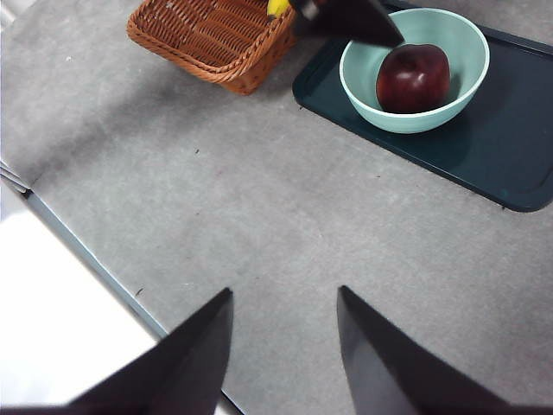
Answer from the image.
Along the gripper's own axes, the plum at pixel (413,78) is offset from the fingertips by 106 mm to the right, 54 mm up and 234 mm forward.
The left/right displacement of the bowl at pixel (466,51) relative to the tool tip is 158 mm to the right.
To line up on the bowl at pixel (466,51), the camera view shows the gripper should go up.
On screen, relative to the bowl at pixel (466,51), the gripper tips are lower.
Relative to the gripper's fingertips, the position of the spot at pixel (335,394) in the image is lower.
